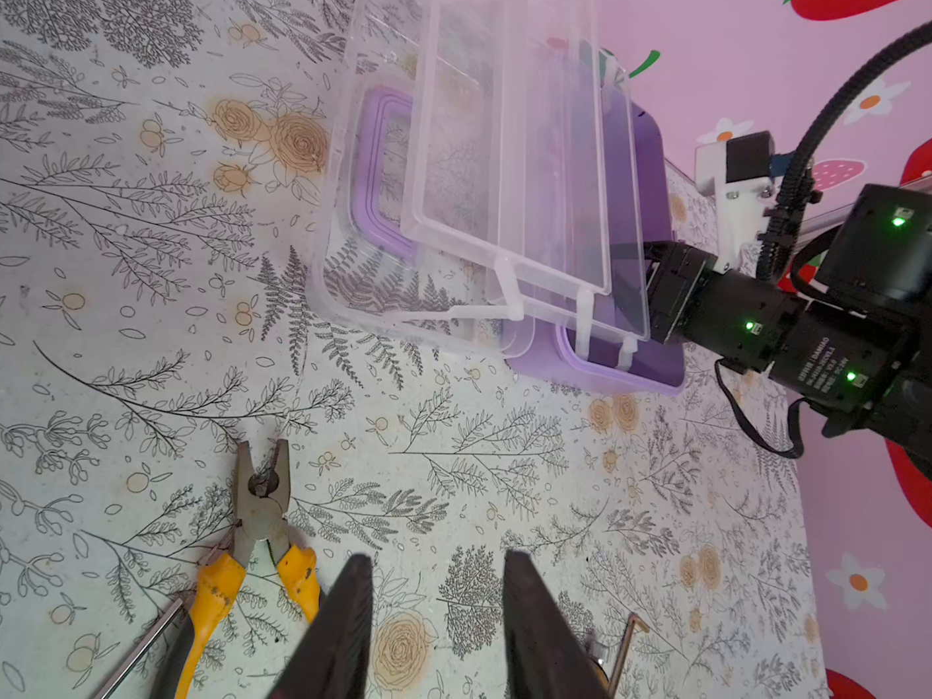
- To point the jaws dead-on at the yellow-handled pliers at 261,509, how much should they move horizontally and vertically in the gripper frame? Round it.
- 9 cm to the left; 10 cm down
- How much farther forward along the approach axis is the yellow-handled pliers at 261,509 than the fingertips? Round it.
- 11 cm
